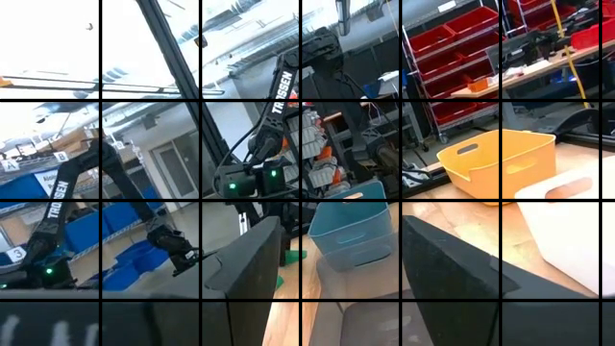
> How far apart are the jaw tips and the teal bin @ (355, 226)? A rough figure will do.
15 in
